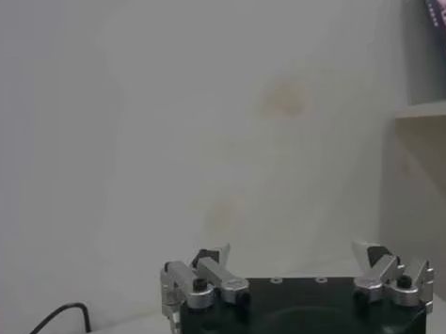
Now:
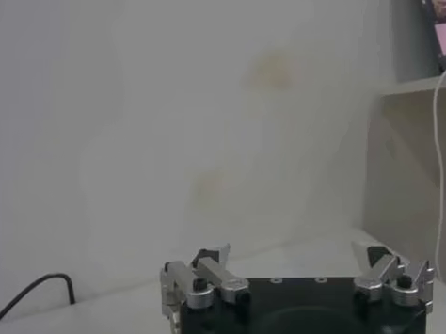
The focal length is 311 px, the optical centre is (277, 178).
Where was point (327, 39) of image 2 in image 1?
[339, 64]
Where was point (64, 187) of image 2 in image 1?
[82, 217]
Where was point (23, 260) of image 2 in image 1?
[42, 289]
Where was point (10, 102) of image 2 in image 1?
[32, 135]
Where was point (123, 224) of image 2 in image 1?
[139, 252]
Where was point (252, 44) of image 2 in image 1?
[265, 72]
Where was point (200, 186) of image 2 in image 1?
[215, 213]
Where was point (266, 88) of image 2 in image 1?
[279, 115]
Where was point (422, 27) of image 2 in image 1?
[434, 49]
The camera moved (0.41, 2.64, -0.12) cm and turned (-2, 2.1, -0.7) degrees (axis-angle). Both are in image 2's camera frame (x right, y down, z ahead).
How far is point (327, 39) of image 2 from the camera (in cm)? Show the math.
Match in image 1: (339, 64)
Lens distortion: small
Corrected for the turn = (339, 64) rotated by (2, -2.1, 0.7) degrees = (329, 53)
Disparity in y = 53 − 39 = 14 px
Pixels from centre = 53 − 178 = -125 px
Depth = (focal length × move down − pixels from centre × move ahead) / disparity = (311 × 2.64 − (-125) × (-0.12)) / 14 = (821.04 − 15) / 14 = 806.04 / 14 = 57.6 cm
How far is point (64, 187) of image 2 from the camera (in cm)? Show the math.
Match in image 1: (82, 217)
Lens distortion: small
Corrected for the turn = (82, 217) rotated by (2, -2.1, 0.7) degrees = (66, 204)
Disparity in y = 204 − 187 = 17 px
Pixels from centre = 204 − 178 = 26 px
Depth = (focal length × move down − pixels from centre × move ahead) / disparity = (311 × 2.64 − 26 × (-0.12)) / 17 = (821.04 − (-3.12)) / 17 = 824.16 / 17 = 48.5 cm
